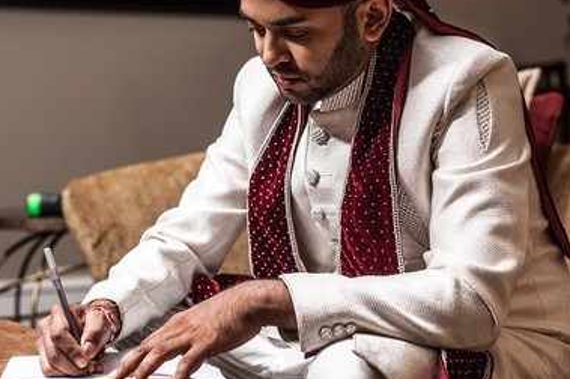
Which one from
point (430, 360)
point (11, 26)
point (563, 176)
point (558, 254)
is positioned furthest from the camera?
point (11, 26)

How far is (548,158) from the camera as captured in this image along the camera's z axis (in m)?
2.88

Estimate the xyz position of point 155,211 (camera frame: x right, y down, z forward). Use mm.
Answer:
(-304, 51, 2901)

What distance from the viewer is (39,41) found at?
4.85 metres

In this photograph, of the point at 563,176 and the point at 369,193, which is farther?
the point at 563,176

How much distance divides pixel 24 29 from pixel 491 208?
138 inches

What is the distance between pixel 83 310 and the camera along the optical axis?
180 centimetres

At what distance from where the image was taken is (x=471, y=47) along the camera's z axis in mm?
1766

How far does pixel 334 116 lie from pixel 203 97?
3.32 m

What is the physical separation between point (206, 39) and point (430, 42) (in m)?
3.39

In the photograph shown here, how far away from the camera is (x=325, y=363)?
1563mm

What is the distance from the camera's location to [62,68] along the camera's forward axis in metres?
4.90

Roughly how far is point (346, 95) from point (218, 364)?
46cm

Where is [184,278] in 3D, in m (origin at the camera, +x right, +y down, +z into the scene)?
(-0.16, 0.14, 1.94)

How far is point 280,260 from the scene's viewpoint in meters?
1.93

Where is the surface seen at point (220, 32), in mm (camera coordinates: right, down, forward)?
(-271, -660, 5171)

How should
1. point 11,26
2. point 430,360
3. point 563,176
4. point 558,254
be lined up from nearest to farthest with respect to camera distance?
point 430,360 → point 558,254 → point 563,176 → point 11,26

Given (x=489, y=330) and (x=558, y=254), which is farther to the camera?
(x=558, y=254)

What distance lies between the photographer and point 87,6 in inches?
192

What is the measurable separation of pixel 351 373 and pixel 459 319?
16 cm

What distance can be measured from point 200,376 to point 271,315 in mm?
132

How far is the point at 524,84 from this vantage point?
9.56 ft

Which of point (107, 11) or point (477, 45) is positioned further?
point (107, 11)
